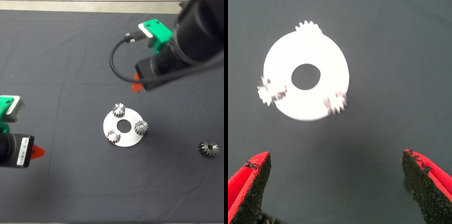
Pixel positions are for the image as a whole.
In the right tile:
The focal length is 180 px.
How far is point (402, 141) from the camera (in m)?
0.316
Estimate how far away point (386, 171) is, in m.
0.323
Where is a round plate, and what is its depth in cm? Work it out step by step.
Position in the image: (306, 78)
Edge pixels: (276, 104), (336, 44)
Size in the image = √((336 − 276)² + (104 − 44)²) = 85 px
Physical size ≈ 14.2 cm
Depth = focal length × physical size ÷ size in the image = 180 × 14.2 ÷ 85 = 30.1 cm
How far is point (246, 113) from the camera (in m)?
0.313
